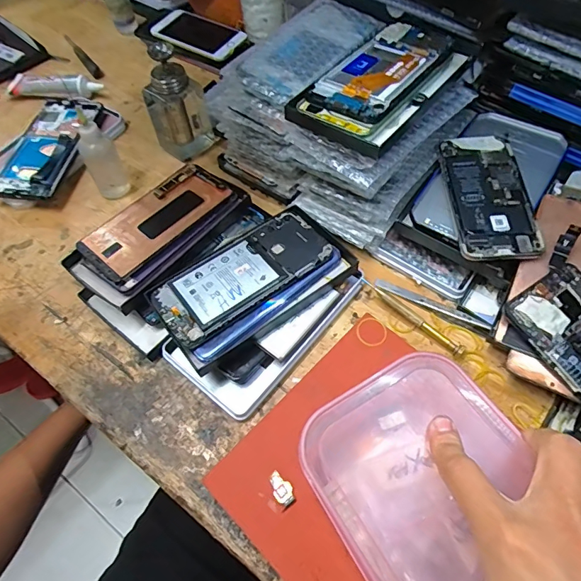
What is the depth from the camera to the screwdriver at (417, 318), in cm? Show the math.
Edge pixels: (363, 280), (462, 353)
True size across the view ≈ 11.4 cm
Size in the image = √((462 − 363)² + (353 − 280)²) = 123 px
Focal length ≈ 440 px
Depth = focal length × true size / size in the image = 440 × 11.4 / 123 = 40.8 cm
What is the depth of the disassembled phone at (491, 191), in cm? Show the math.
Edge pixels: (475, 137), (505, 260)
True size across the view ≈ 11.8 cm
Size in the image = √((505 − 475)² + (260 − 137)²) = 127 px
Depth = focal length × true size / size in the image = 440 × 11.8 / 127 = 40.9 cm
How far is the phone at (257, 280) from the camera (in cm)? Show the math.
Edge pixels: (171, 336), (320, 233)
True size across the view ≈ 16.4 cm
Size in the image = √((320 − 171)² + (336 − 233)²) = 181 px
Depth = focal length × true size / size in the image = 440 × 16.4 / 181 = 39.9 cm
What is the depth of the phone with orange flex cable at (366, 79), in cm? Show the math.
Edge pixels: (299, 110), (450, 42)
True size across the view ≈ 15.2 cm
Size in the image = √((450 − 299)² + (110 − 42)²) = 166 px
Depth = focal length × true size / size in the image = 440 × 15.2 / 166 = 40.3 cm
